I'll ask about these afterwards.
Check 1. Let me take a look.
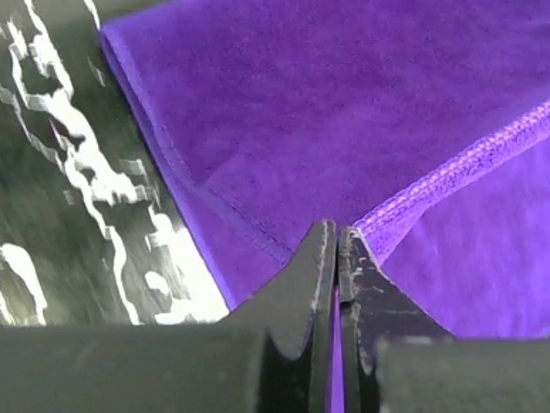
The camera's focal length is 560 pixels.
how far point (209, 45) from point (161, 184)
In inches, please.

~3 in

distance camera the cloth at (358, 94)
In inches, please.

~13 in

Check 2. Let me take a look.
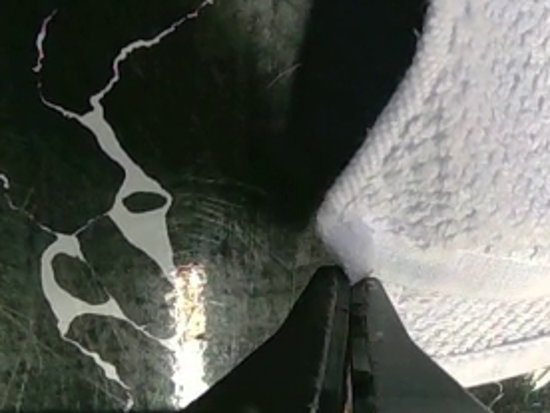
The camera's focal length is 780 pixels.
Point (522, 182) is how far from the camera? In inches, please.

~6 in

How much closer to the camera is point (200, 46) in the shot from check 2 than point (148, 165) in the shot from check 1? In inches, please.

7 in

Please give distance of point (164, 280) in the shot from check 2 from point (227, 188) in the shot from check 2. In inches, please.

~1 in

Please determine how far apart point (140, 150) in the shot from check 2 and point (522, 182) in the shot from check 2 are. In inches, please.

~3 in

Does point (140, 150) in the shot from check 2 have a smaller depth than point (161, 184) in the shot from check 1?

Yep

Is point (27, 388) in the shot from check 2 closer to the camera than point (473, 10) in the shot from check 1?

Yep

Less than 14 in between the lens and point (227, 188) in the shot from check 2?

Yep

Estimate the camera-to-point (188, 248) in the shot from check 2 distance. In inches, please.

~6 in

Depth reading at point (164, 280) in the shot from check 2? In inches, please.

~6 in

